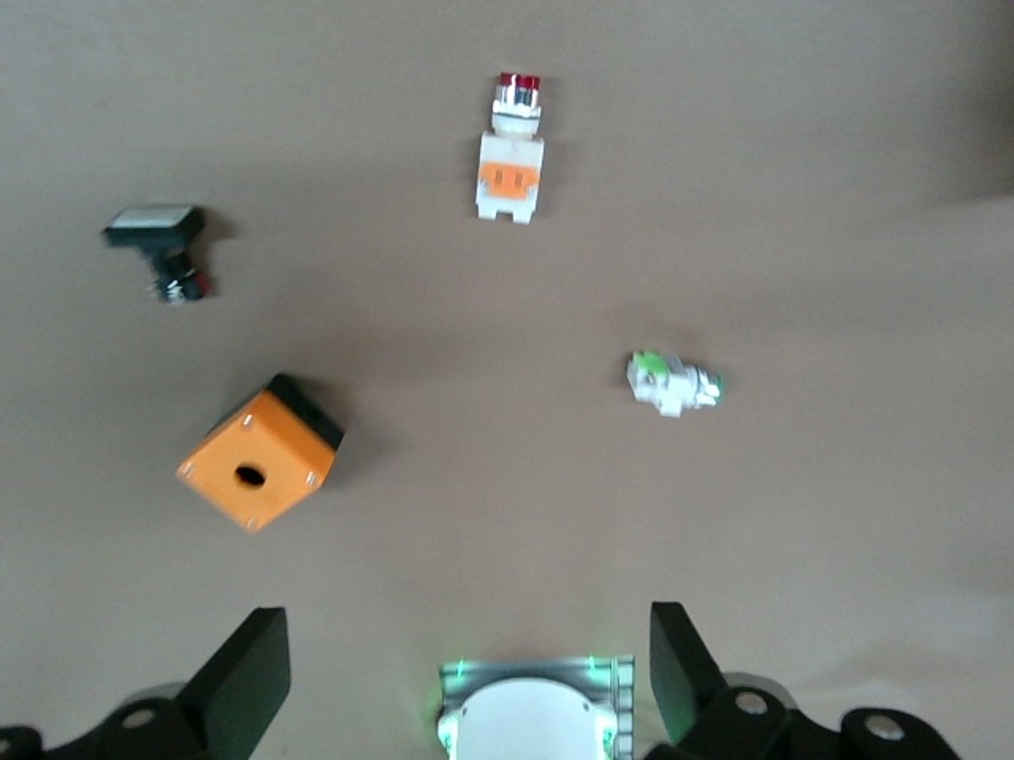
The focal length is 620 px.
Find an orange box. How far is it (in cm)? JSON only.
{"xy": [265, 458], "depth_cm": 41.7}
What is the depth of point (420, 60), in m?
0.358
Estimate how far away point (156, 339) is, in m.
0.448
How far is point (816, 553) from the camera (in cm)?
53.8
